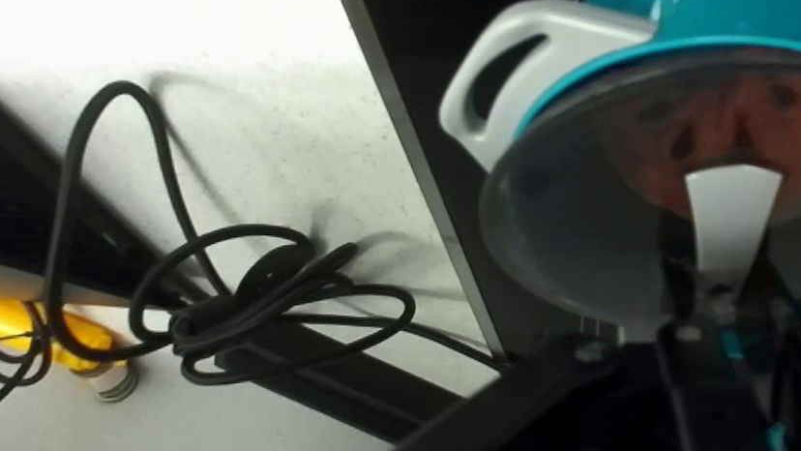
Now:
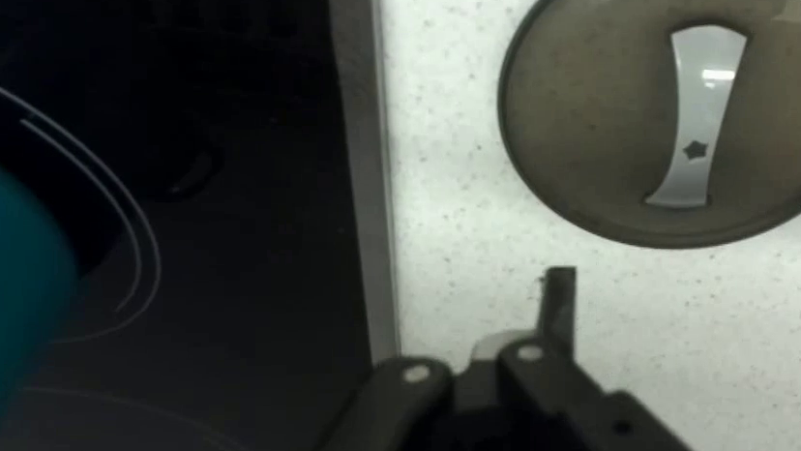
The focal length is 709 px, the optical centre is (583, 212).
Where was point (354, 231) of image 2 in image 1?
out of view
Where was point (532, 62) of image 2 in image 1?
out of view
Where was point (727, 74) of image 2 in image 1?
out of view
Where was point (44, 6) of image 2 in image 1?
out of view
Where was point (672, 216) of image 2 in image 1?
out of view
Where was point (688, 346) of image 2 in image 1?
out of view
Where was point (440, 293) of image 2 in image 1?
out of view
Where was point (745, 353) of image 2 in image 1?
out of view
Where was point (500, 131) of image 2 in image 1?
out of view
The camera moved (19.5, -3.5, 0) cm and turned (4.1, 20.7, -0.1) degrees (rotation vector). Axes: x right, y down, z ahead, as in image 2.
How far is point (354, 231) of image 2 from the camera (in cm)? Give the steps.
Match in image 1: out of view, so can't triangulate
Depth: about 23.9 cm
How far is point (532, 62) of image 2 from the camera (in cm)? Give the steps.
Match in image 1: out of view, so can't triangulate
Depth: about 18.9 cm
